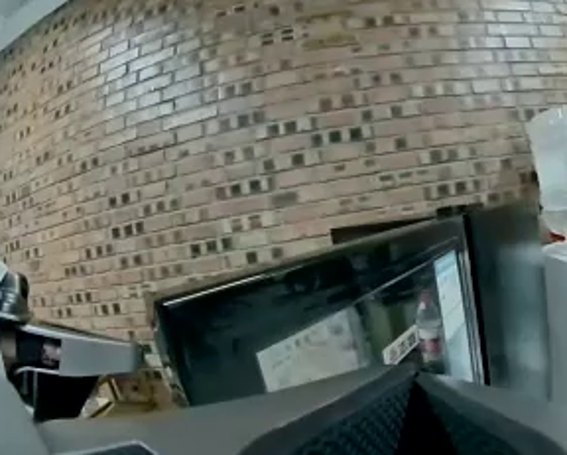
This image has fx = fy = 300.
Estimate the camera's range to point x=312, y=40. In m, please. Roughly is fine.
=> 1.01 metres
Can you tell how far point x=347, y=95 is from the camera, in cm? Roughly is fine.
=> 98 centimetres
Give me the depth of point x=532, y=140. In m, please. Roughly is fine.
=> 0.72 metres
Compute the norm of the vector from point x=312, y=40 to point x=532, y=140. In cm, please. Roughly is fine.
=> 88 centimetres
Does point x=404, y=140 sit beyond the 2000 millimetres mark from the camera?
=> no
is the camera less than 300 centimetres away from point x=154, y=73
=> yes
